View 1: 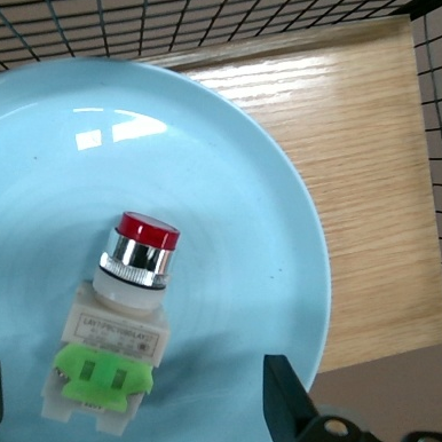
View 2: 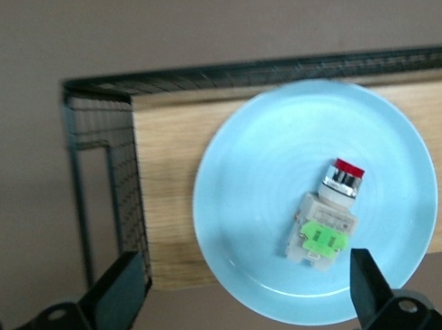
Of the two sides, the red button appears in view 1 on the left.
